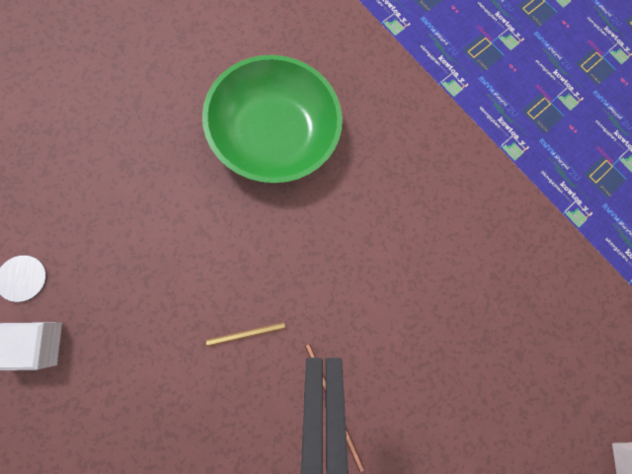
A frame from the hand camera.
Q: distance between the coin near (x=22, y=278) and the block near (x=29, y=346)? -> Approx. 4.3 cm
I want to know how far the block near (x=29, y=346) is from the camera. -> Approx. 18.6 cm
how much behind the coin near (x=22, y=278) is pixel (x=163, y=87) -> Approx. 3.1 cm
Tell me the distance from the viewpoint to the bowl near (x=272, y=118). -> Approx. 23.8 cm
